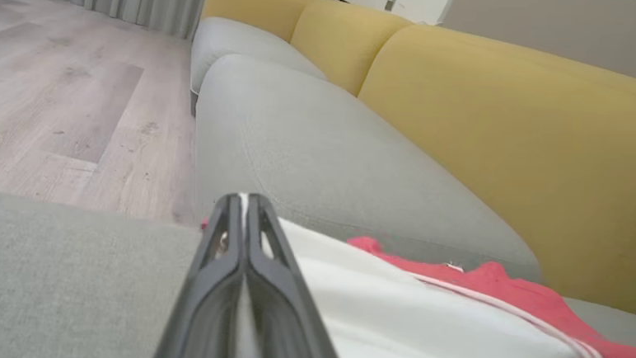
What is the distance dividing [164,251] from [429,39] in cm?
130.0

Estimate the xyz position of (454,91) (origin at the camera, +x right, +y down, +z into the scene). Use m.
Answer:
(0.365, -0.242, 1.183)

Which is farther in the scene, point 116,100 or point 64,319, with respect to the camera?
point 116,100

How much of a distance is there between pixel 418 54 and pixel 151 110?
1022mm

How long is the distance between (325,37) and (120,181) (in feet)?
4.684

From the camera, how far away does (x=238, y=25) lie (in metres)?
2.250

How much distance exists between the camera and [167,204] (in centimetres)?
102.8

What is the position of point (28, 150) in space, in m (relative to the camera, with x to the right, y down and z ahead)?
(-0.779, -0.077, 0.962)

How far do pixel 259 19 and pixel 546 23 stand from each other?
170.1 cm

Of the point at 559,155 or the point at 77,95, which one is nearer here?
the point at 559,155

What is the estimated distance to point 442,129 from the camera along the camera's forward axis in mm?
1173

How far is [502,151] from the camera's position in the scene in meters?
0.974

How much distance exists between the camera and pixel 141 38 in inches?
106.19

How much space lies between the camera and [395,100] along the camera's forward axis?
1.427 m

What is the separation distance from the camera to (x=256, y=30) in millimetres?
2321

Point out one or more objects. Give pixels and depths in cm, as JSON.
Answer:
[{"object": "yellow backrest", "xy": [538, 132], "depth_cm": 91.3}]

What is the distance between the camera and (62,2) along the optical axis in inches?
109.98

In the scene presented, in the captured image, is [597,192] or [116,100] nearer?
[597,192]
